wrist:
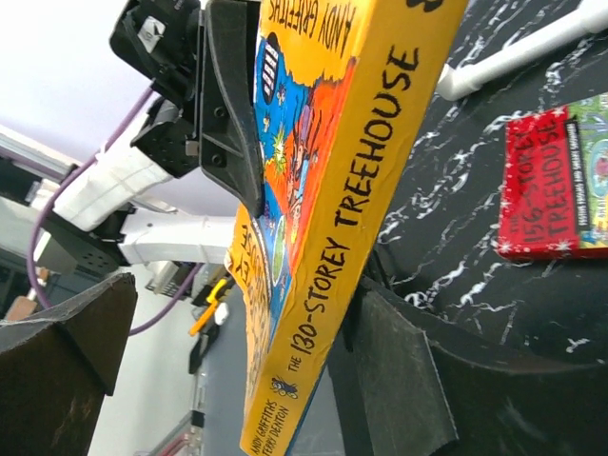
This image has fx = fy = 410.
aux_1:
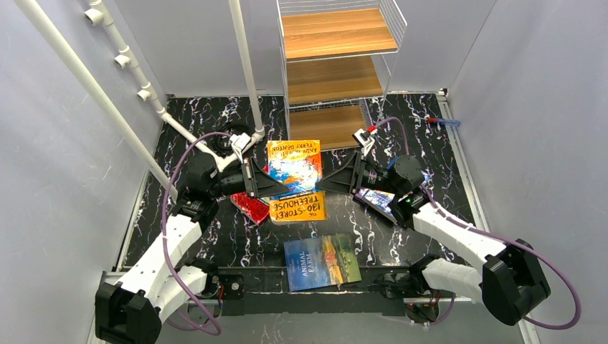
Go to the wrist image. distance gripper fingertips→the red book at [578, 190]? 32.0 cm.
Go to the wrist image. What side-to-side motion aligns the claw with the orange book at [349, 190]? 3.1 cm right.
